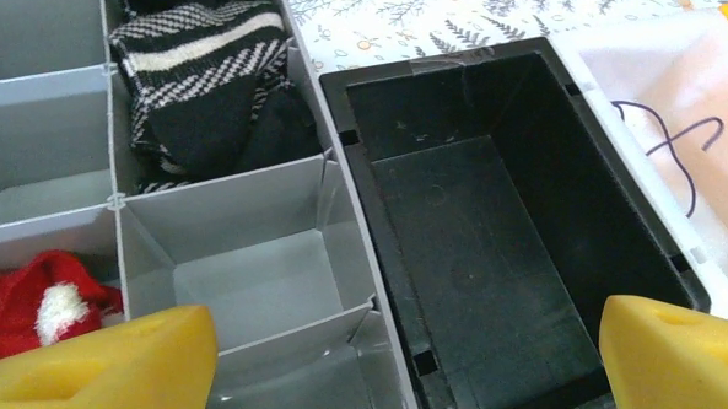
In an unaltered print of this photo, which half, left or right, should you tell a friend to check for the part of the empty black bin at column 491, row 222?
right

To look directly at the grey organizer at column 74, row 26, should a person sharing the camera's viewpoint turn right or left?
left

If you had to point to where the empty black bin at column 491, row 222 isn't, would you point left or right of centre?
left

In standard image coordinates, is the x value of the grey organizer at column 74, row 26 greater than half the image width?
no

